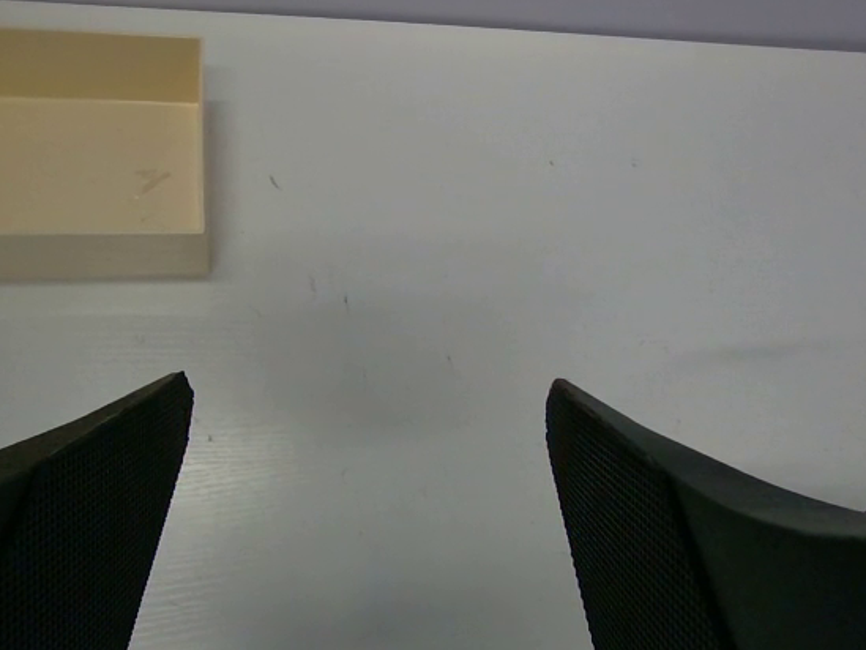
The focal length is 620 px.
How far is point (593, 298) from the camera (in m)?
0.497
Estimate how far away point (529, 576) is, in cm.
41.5
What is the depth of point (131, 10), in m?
0.494
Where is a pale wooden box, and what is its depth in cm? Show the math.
Position in the image: (49, 163)
Edge pixels: (48, 32), (48, 278)
Span in the image = 278 − 32 = 246 px
Actual span ≈ 16.6 cm
Distance from the camera = focal length × actual span / span in the image = 620 × 16.6 / 246 = 41.8 cm
